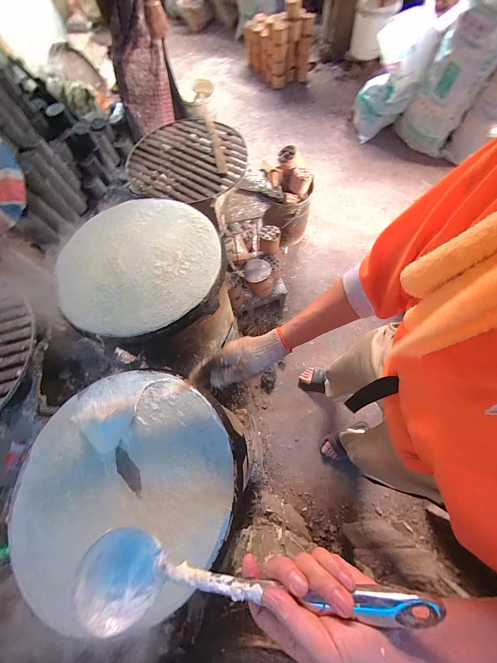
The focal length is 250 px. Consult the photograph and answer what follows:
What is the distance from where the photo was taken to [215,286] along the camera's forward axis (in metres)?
0.554

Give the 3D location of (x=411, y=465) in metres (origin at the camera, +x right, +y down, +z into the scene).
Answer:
(0.245, 0.201, 0.380)

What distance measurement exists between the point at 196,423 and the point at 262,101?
8.316 ft

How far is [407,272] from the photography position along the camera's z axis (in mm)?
231

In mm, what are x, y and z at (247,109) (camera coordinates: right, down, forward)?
(-11, -1782, 2034)

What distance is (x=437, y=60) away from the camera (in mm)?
1305

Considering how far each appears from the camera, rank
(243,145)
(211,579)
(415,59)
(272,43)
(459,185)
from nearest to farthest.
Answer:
1. (459,185)
2. (211,579)
3. (243,145)
4. (415,59)
5. (272,43)

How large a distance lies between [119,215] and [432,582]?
1.250 metres

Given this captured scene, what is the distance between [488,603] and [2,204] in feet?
5.696

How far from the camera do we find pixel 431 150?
1623mm

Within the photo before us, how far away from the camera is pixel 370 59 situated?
164.6 centimetres

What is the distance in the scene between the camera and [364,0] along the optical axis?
1.468 m

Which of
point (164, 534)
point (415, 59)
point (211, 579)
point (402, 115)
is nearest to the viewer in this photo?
point (211, 579)

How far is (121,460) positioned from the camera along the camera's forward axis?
1.408 ft

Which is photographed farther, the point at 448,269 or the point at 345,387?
the point at 345,387

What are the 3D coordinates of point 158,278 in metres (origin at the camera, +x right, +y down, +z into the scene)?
(-0.193, -0.114, 0.543)

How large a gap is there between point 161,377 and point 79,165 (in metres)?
1.684

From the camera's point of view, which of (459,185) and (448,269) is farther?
(459,185)

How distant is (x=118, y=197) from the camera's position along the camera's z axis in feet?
5.383

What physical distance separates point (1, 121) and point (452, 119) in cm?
238.5

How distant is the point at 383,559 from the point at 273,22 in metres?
2.947

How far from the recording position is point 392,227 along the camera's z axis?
310 mm

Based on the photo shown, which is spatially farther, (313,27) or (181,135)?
(313,27)
